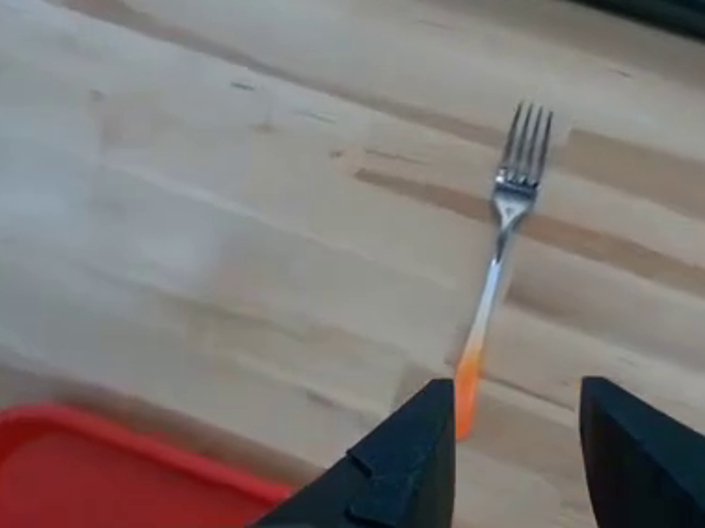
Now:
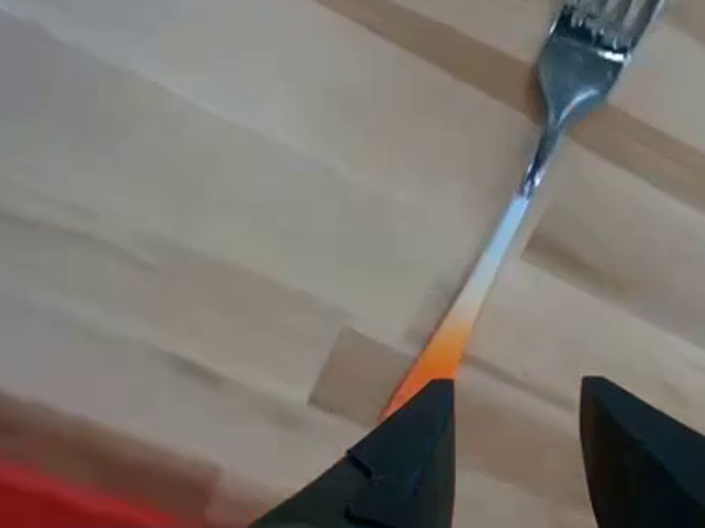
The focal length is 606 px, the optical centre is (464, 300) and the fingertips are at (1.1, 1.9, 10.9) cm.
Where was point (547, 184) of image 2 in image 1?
[510, 259]
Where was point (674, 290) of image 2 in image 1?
[601, 313]
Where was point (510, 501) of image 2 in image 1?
[527, 485]
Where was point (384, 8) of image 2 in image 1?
[403, 182]
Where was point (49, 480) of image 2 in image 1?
[235, 471]
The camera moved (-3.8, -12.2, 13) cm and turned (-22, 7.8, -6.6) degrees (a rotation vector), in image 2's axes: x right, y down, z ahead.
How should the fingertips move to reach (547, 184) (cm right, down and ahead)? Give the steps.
In image 1: (510, 259)
Lens distortion: small
Without the rotation = (510, 259) rotated by (22, -7.8, 6.6) degrees = (446, 8)
Parallax in y = 8 - 184 = -176 px
Pixels from centre = 8 - 300 = -292 px
Depth = (focal length * move down - pixels from centre * move ahead) / parallax = (606 * (-12.2) - (-292) * 13) / (-176) = (-7393.2 - (-3796)) / (-176) = -3597.2 / (-176) = 20.4 cm
Right of the camera = (x - centre x) * depth / focal length = (547 - 464) * 20.4 / 606 = 2.8 cm
Down from the camera = (y - centre y) * depth / focal length = (184 - 300) * 20.4 / 606 = -3.9 cm
Offset = (right, down, depth) - fingertips = (2.8, -3.9, 20.4) - (1.1, 1.9, 10.9) = (1.7, -5.8, 9.5) cm
Would the fingertips close on that exact spot? no
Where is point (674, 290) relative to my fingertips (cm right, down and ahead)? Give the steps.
In image 1: (601, 313)
Lens distortion: small
Without the rotation = (601, 313) rotated by (22, -7.8, 6.6) degrees = (533, 85)
Parallax in y = 85 - 290 = -205 px
Pixels from centre = 85 - 300 = -215 px
Depth = (focal length * move down - pixels from centre * move ahead) / parallax = (606 * (-12.2) - (-215) * 13) / (-205) = (-7393.2 - (-2795)) / (-205) = -4598.2 / (-205) = 22.4 cm
Right of the camera = (x - centre x) * depth / focal length = (674 - 464) * 22.4 / 606 = 7.8 cm
Down from the camera = (y - centre y) * depth / focal length = (290 - 300) * 22.4 / 606 = -0.4 cm
Offset = (right, down, depth) - fingertips = (7.8, -0.4, 22.4) - (1.1, 1.9, 10.9) = (6.7, -2.3, 11.5) cm
Would the fingertips close on that exact spot? no
